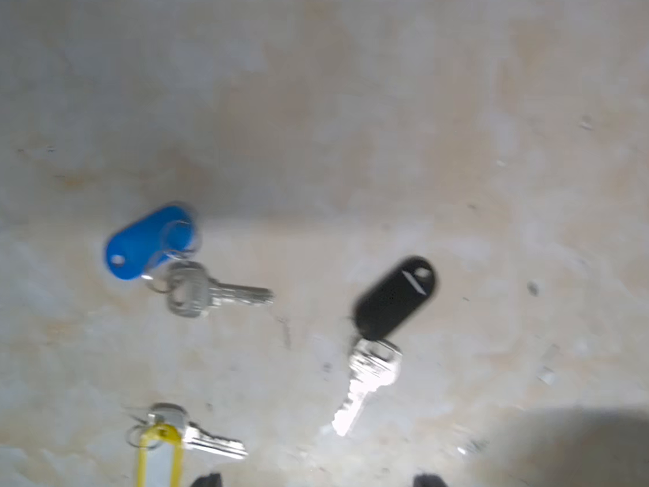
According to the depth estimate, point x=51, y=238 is 0.19 meters from the camera.
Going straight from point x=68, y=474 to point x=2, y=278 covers 0.10 meters.
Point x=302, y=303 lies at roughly 0.20 meters from the camera.
